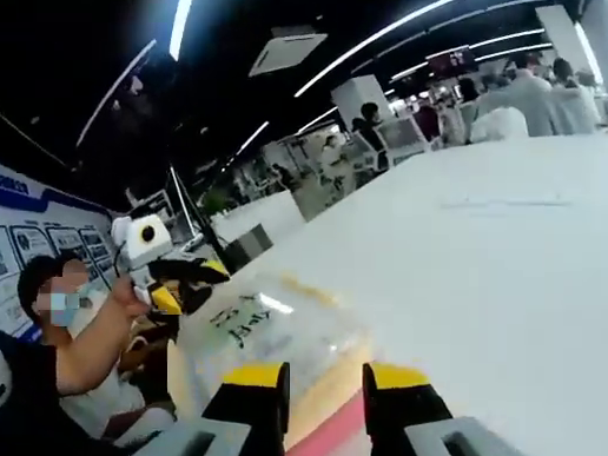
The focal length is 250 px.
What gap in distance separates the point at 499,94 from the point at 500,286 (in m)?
1.265

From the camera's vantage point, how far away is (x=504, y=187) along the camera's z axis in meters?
0.387

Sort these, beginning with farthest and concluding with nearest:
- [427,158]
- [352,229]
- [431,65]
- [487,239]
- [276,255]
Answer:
[431,65], [427,158], [276,255], [352,229], [487,239]

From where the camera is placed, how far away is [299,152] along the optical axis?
5.023 metres

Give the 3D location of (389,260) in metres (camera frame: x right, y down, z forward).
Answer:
(0.132, 0.050, 0.367)

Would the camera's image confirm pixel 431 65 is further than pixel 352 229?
Yes

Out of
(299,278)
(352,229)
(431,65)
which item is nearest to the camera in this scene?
(299,278)

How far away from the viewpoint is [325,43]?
3.156 meters

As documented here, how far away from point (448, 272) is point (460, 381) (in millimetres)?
157

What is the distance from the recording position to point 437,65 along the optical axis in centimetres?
242.8

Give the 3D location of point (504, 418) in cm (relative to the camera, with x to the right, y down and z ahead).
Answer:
(13.6, 12.9, 9.0)

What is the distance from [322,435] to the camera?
0.507 ft

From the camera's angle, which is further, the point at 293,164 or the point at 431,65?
the point at 293,164

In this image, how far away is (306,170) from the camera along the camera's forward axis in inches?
201.14

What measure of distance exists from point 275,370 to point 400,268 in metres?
0.294

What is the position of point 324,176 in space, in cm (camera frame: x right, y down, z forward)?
(34.4, -88.7, 419.8)

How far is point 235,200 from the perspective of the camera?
5240 mm

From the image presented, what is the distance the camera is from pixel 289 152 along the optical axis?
502.4cm

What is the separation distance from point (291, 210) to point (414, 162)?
138.9cm

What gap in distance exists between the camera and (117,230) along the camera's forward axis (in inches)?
11.34

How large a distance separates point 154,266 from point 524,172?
2.447 ft

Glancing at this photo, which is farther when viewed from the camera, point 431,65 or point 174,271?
point 431,65

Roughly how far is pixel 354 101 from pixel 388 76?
3.078ft
